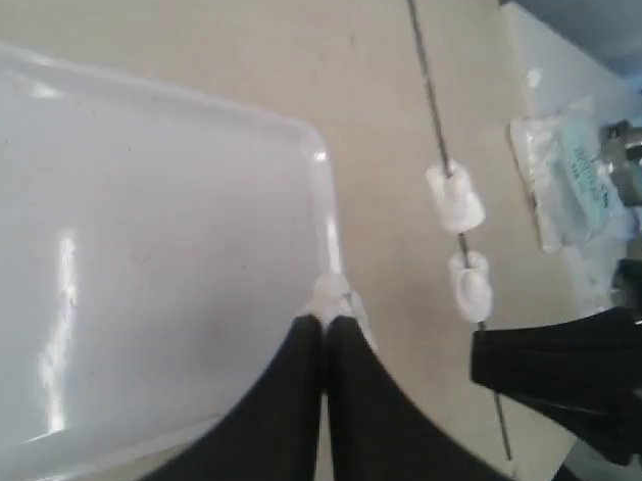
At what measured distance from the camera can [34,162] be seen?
233 millimetres

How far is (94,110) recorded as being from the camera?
258mm

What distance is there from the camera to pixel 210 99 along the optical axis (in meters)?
0.310

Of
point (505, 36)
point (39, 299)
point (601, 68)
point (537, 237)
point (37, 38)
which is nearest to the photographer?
point (39, 299)

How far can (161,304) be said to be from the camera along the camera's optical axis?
268 mm

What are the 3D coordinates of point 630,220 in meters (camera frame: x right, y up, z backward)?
(0.748, 0.050, -1.225)

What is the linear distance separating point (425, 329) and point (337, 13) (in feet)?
0.979

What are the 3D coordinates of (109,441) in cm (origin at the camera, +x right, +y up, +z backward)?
(-9.7, -9.2, -23.7)

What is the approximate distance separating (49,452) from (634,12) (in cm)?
149.0

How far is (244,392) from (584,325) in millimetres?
185

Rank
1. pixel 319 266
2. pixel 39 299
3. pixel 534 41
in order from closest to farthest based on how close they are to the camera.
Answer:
pixel 39 299 → pixel 319 266 → pixel 534 41

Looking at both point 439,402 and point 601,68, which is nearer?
point 439,402

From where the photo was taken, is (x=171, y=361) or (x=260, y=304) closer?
(x=171, y=361)

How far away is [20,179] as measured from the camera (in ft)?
0.746

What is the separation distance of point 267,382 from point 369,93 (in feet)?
1.371

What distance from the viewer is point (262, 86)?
0.361 metres

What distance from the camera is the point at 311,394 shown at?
88mm

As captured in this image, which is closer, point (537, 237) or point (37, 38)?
point (37, 38)

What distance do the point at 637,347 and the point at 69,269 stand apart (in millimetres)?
258

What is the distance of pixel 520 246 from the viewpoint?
0.674 meters

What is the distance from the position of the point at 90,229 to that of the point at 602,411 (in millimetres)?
249

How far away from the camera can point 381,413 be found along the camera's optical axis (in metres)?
0.078

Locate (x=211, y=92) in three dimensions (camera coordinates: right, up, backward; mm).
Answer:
(-71, 96, -324)
